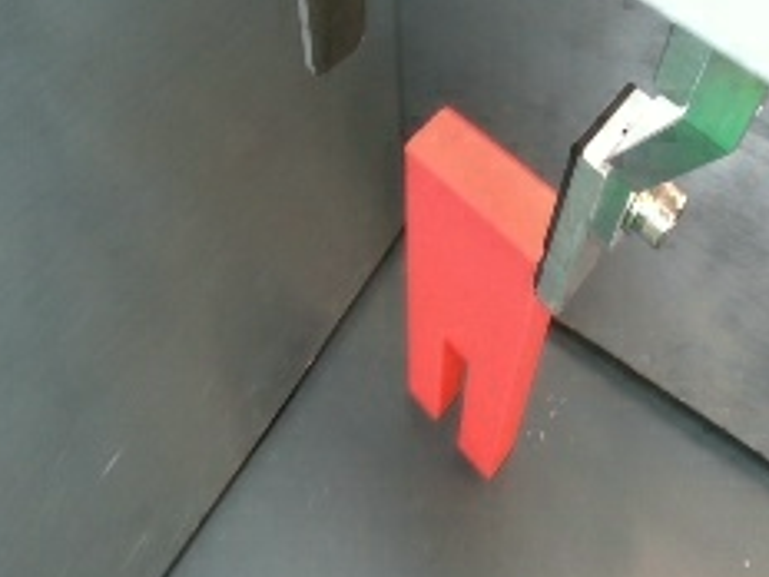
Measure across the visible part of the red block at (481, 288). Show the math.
True size ≈ 15.5 cm
Edge pixels: (479, 130), (485, 475)
Apparent size = √((485 − 479)² + (475 − 130)²) = 345 px
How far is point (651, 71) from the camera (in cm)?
28.7
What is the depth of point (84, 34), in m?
0.25
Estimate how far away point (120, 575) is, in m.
0.25
